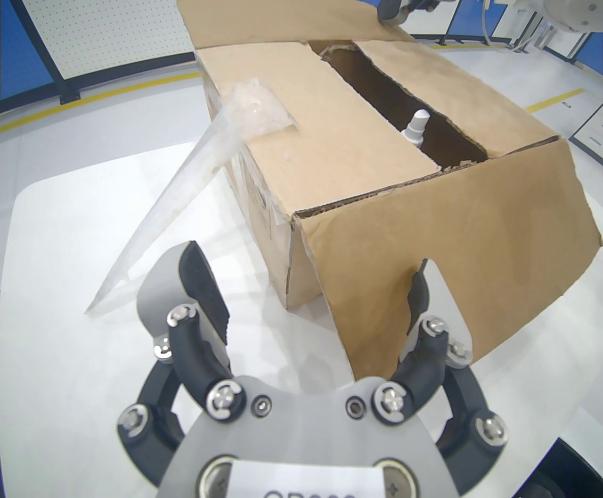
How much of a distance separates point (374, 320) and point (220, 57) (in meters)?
0.258

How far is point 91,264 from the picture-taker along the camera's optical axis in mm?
255

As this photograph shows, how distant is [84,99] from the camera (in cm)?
139.1

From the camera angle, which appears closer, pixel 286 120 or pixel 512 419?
pixel 286 120

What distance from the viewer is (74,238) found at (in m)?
0.269

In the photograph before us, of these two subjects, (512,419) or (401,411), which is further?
(512,419)

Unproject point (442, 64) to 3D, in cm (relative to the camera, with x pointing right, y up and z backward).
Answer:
(17.7, 23.8, -27.2)

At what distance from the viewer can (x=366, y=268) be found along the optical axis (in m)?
0.122

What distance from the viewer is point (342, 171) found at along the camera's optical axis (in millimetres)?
137

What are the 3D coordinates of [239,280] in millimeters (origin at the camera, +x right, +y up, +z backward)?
(-77, -36, -262)

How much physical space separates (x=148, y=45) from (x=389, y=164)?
7.369 ft

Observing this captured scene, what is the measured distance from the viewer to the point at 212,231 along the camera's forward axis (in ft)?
0.955

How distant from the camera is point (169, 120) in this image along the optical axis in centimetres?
134.9

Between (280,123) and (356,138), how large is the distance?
0.053m

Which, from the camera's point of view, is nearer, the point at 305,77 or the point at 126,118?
the point at 305,77

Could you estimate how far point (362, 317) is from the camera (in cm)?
12.6

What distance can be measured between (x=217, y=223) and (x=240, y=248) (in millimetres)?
50
